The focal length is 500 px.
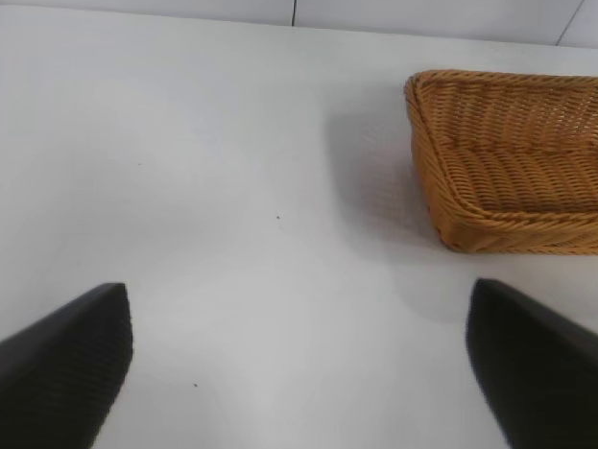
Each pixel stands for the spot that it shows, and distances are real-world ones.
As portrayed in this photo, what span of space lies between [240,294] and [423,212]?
200 millimetres

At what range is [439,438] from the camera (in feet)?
1.18

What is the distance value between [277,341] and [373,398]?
0.275ft

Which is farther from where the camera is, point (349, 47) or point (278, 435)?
point (349, 47)

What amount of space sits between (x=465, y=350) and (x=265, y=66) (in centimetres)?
39.9

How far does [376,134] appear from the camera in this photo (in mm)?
552

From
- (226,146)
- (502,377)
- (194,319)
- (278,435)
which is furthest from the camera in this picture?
(226,146)

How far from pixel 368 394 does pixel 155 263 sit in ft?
0.67

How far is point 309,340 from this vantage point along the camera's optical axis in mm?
396

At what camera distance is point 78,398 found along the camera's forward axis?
0.10 meters

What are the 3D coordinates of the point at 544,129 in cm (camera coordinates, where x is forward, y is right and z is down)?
(53.1, 26.4, -10.2)

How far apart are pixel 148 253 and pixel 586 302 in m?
0.39

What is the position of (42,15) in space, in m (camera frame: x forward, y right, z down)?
(0.621, -0.319, -0.260)

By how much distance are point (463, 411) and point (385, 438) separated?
65 mm

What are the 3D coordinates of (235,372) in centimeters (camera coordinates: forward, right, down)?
(37.4, -4.7, 11.0)

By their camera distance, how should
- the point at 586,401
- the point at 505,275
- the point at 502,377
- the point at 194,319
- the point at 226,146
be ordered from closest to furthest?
the point at 586,401 → the point at 502,377 → the point at 194,319 → the point at 505,275 → the point at 226,146

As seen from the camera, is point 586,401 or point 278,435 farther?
point 278,435

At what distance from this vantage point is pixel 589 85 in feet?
1.64

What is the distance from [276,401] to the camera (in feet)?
1.19

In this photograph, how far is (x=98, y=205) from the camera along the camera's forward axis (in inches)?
17.90

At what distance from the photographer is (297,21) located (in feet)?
2.22

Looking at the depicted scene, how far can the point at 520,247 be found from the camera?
0.44 m

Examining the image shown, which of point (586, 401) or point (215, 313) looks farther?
point (215, 313)
